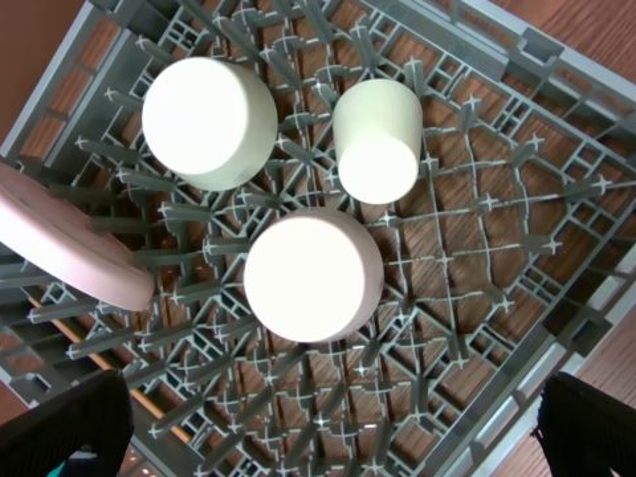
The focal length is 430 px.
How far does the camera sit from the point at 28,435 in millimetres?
67

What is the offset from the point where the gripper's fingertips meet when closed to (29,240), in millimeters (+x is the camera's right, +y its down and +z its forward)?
(-187, -33, 184)

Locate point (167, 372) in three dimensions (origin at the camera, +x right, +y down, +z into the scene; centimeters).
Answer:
(-15.6, 14.0, 45.2)

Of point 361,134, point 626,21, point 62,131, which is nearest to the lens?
point 361,134

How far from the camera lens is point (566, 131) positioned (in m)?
0.363

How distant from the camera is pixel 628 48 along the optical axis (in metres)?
0.358

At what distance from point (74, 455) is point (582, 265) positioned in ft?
1.272

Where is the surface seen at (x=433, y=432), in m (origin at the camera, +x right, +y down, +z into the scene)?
(0.106, 0.176, 0.386)

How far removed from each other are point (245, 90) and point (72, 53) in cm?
16.7

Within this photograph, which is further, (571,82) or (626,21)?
(626,21)

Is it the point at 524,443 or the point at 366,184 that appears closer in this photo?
the point at 366,184

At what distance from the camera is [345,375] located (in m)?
0.411

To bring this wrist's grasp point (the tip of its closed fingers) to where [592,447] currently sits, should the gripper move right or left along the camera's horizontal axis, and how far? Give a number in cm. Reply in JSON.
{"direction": "right", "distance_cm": 4.6}

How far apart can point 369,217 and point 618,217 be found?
211 millimetres

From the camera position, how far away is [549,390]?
90 mm

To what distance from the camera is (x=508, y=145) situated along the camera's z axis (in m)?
0.373

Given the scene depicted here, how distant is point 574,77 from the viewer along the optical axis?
305 mm

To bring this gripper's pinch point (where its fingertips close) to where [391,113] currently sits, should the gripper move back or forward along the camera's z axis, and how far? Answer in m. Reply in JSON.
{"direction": "forward", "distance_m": 0.222}

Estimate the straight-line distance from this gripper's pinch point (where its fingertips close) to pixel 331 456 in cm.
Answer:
36.6

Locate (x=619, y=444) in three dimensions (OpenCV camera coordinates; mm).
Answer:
(49, 34, 68)

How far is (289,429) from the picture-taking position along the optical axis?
1.388 ft

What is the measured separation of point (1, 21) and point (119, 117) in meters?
0.140

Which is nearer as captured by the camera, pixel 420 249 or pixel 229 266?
pixel 420 249

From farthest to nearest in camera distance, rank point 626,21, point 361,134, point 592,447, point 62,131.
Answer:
1. point 62,131
2. point 626,21
3. point 361,134
4. point 592,447

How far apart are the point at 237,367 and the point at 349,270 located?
186mm

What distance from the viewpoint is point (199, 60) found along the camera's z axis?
0.356 meters

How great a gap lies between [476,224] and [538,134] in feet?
0.317
